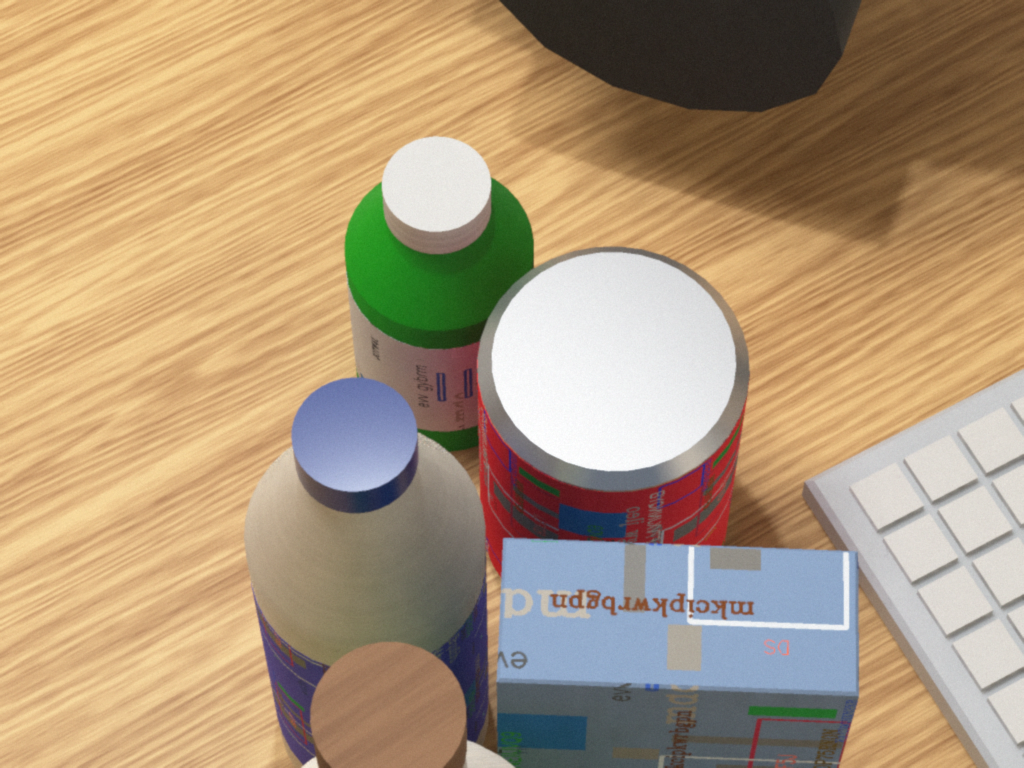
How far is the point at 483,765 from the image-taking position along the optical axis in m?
0.695

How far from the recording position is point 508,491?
87.2 cm

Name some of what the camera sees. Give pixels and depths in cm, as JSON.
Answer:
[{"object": "bottle", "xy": [432, 279], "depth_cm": 87.7}]

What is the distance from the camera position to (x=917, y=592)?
3.028ft

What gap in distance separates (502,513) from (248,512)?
0.109m

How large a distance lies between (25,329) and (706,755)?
0.978 feet

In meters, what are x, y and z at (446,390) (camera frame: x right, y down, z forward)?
(-0.019, 0.002, 0.921)

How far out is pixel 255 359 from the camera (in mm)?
974

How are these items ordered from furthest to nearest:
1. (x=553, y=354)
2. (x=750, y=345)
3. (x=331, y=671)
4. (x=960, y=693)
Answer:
(x=750, y=345) > (x=960, y=693) > (x=553, y=354) > (x=331, y=671)

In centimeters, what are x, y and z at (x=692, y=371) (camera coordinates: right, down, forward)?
(4.9, -0.3, 84.9)

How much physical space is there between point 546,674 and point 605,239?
10.73 inches

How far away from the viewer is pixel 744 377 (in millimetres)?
851

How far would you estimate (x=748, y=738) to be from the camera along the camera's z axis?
77.4cm

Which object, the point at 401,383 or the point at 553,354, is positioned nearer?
the point at 553,354

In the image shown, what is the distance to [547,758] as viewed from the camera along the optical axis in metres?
0.793

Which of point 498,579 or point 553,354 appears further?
point 498,579

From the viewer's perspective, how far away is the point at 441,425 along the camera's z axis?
943mm

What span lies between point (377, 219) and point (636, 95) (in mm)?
160
